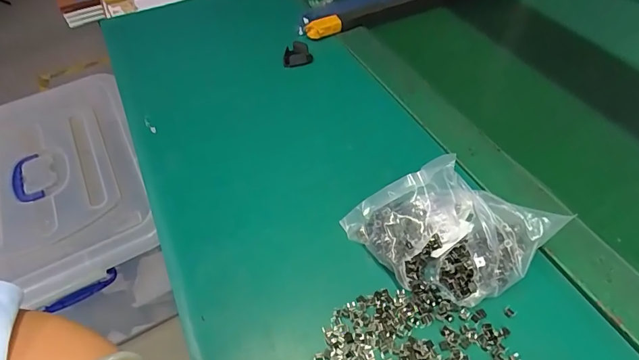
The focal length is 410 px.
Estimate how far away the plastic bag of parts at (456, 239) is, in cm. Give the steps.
Opposite edges: (397, 179), (519, 281)
Actual size ≈ 13.0 cm
Apparent size = √((519 - 397)² + (281 - 179)²) = 159 px
Distance = focal length · actual size / apparent size = 410 · 13.0 / 159 = 33.5 cm
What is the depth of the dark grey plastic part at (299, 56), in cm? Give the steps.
Opposite edges: (283, 57), (313, 57)
Actual size ≈ 4.1 cm
Apparent size = 313 - 283 = 30 px
Distance = focal length · actual size / apparent size = 410 · 4.1 / 30 = 56.0 cm
